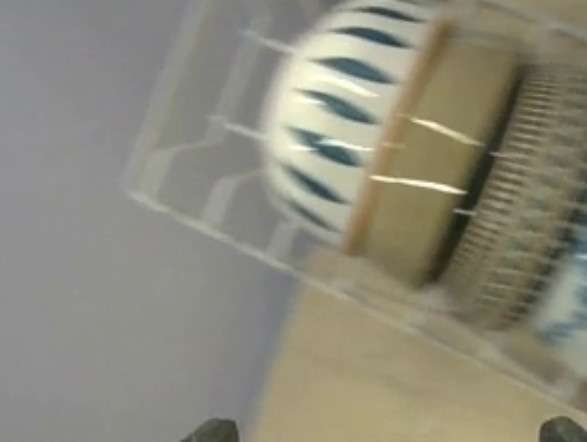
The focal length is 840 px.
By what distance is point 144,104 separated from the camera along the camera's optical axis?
2.166 ft

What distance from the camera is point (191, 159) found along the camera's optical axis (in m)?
0.681

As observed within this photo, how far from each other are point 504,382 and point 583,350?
173 millimetres

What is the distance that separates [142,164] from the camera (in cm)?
66.5

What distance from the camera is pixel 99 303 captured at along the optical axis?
660mm

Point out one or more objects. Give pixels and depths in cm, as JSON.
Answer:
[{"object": "rack", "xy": [211, 59], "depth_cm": 67.8}]

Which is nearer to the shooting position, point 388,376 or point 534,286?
point 534,286

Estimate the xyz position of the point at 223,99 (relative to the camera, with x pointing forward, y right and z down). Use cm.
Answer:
(68.6, -5.2, -9.2)

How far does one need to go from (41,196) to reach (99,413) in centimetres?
17.2

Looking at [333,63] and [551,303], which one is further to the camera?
[333,63]

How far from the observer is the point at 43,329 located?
643 mm

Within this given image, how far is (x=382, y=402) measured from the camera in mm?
557

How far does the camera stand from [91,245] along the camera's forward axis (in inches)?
25.72

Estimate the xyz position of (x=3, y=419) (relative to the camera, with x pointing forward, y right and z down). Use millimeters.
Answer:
(636, -215, 148)

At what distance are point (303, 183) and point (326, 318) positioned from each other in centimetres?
31.8

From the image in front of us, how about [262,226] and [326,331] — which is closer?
[326,331]

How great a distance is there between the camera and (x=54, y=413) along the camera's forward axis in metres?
0.653

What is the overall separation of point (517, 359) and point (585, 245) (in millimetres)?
194
